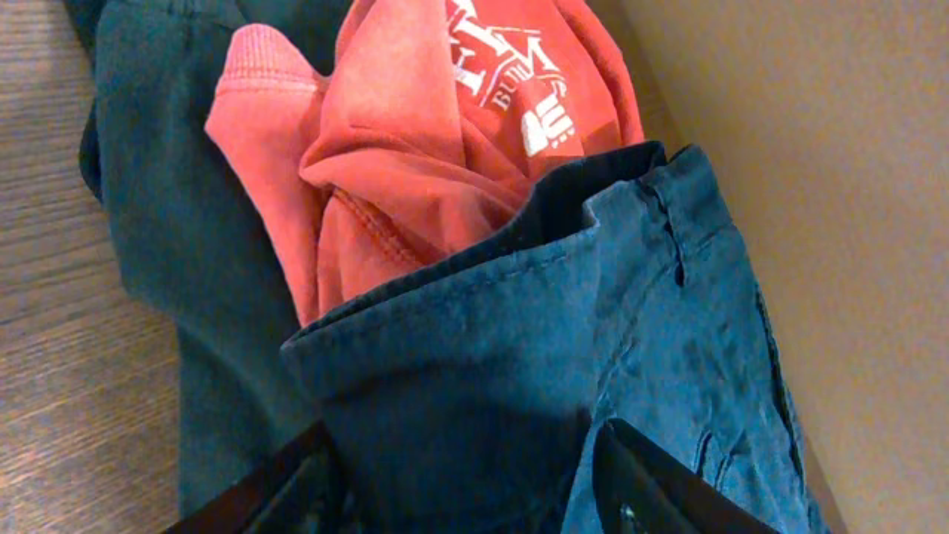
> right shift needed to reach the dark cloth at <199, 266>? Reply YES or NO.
NO
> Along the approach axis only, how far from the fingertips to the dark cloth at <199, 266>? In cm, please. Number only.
5.8
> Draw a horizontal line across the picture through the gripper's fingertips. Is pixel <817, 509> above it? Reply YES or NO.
NO
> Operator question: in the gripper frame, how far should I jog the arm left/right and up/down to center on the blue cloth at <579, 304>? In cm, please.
2.3 right, 2.2 up
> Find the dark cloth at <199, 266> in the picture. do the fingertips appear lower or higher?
lower
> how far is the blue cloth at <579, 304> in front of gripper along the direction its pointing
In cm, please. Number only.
1.6
